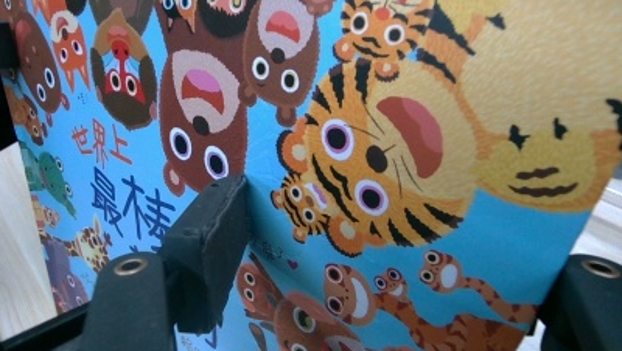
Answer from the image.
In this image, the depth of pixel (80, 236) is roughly 7.7 inches.
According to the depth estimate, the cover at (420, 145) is 2.8 inches from the camera.
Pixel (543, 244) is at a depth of 2.5 inches.
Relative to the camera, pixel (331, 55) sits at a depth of 3.0 inches.
